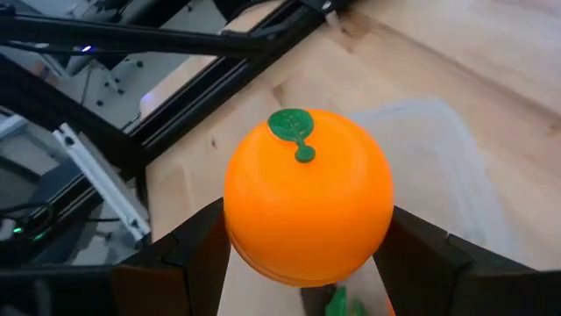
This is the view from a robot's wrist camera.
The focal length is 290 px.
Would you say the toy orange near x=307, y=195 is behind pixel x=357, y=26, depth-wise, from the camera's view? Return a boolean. false
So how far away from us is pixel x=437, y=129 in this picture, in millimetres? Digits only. 211
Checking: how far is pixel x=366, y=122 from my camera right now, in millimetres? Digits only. 246
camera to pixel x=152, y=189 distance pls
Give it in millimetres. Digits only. 358
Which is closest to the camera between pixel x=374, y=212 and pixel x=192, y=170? pixel x=374, y=212
